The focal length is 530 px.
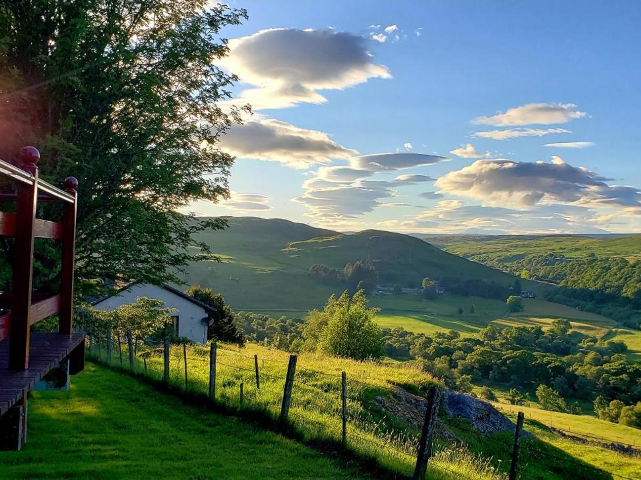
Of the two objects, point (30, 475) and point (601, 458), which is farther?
point (601, 458)

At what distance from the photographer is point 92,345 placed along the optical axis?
25.6 meters

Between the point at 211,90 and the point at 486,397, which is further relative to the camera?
the point at 486,397

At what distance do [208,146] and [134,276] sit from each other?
176 inches

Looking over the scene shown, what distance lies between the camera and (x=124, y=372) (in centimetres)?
1868

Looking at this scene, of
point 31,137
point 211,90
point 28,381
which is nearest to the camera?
point 28,381

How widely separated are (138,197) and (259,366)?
30.7 feet

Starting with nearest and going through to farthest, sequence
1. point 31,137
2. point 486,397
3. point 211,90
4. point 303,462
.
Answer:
1. point 303,462
2. point 31,137
3. point 211,90
4. point 486,397

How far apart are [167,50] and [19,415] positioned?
12693mm

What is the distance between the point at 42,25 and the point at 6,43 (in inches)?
40.8

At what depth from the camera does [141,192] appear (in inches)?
573

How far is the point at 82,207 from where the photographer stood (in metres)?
13.5

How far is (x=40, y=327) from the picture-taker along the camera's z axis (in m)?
16.7

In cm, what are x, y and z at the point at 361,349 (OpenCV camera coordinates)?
(352, 928, 4442)

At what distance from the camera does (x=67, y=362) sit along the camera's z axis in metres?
6.97

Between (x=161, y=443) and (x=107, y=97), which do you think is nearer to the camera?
(x=161, y=443)

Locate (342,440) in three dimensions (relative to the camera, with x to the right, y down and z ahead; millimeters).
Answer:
(480, 4198, 11039)

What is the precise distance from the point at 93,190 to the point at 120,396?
5705 mm

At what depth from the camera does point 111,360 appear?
68.8 feet

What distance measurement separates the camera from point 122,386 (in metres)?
16.4

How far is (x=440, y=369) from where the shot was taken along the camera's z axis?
53715 mm

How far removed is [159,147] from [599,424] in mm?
41594

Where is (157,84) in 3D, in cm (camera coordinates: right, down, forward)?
(-406, -393, 1372)
